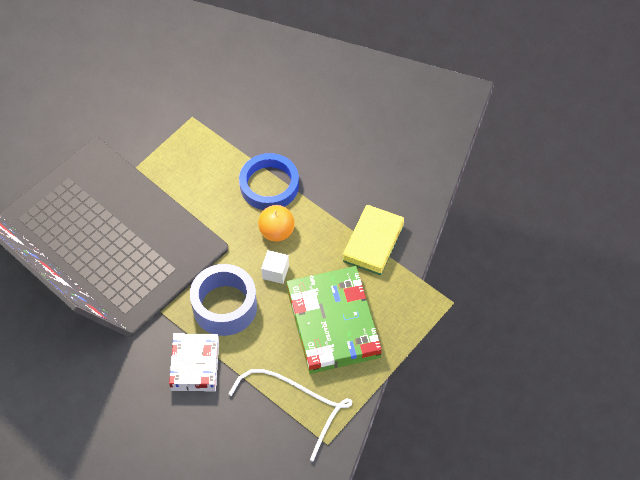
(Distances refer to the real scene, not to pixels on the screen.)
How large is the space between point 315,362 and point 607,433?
3.337 ft

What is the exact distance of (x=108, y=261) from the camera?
78.13 inches

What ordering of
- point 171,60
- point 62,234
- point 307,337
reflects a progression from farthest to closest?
1. point 171,60
2. point 62,234
3. point 307,337

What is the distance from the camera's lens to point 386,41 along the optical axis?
320.1 cm

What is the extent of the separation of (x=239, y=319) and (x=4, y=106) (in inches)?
24.68

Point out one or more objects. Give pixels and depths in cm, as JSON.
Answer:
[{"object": "box", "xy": [333, 319], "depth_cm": 190.6}]

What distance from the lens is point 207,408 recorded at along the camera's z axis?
1868mm

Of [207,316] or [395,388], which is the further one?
[395,388]

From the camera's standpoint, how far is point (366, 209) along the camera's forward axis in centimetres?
201.5

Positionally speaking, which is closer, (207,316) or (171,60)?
(207,316)

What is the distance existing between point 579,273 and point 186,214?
1.162 metres

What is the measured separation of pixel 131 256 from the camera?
1989mm

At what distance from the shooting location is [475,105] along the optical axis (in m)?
2.159

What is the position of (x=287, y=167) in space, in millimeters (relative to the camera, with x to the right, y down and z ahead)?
(-55, -123, 2065)

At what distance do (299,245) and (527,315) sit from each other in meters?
0.938

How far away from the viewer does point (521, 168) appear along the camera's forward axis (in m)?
2.991

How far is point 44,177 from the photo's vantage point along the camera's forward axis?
207.1 centimetres

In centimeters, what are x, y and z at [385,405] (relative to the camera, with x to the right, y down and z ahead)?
(14.3, 36.3, 267.3)
